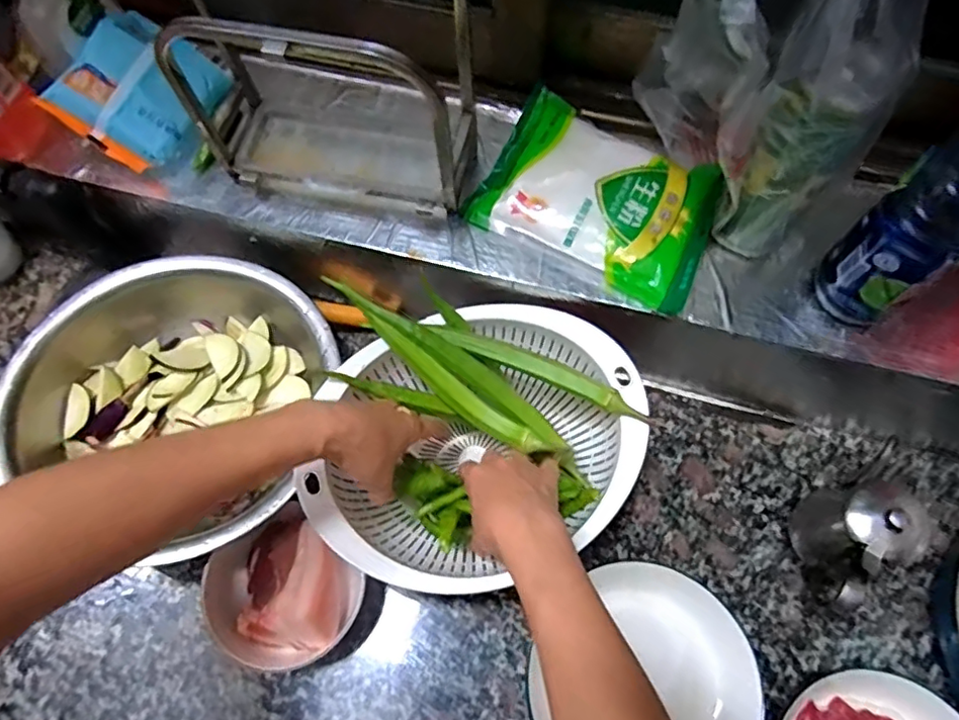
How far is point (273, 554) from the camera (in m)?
0.450
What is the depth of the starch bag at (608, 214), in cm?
53.2
